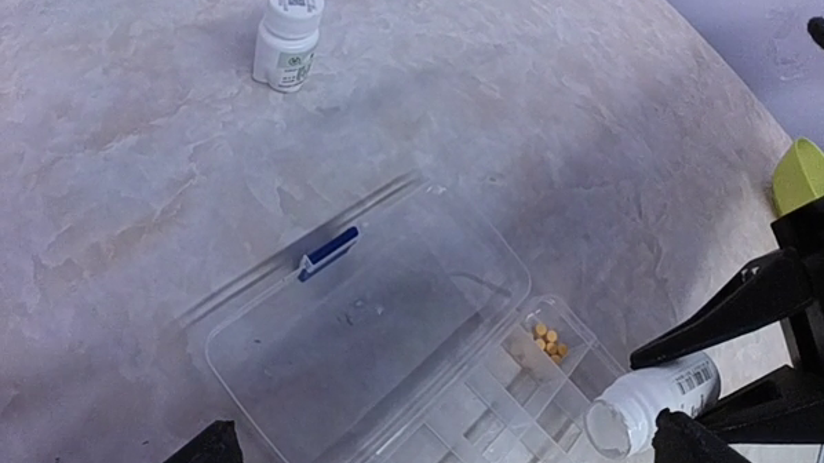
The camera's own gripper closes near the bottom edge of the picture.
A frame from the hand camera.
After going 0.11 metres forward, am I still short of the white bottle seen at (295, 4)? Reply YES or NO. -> YES
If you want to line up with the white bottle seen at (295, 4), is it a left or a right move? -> Left
